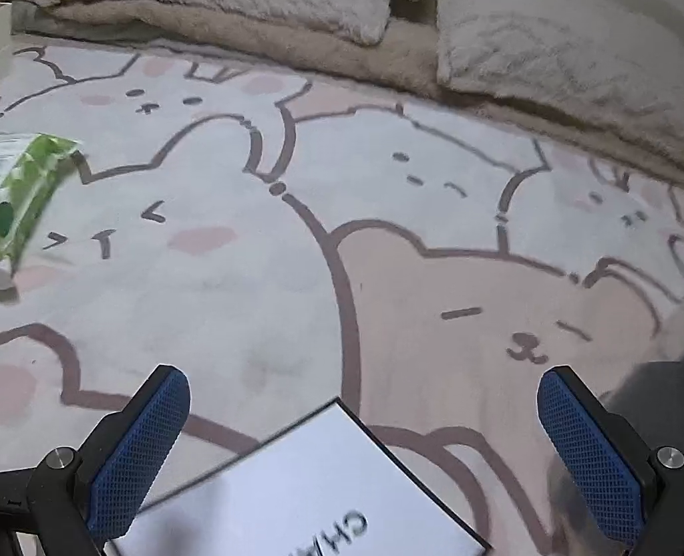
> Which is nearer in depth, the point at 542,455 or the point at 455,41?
The point at 542,455
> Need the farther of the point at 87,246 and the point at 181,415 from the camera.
The point at 87,246
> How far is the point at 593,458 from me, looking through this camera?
7.5 cm
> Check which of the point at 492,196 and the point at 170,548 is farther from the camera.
The point at 492,196
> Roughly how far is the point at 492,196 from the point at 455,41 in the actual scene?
35.2 cm
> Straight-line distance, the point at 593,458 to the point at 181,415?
10.8 cm
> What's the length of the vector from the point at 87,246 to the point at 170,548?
22.8 cm
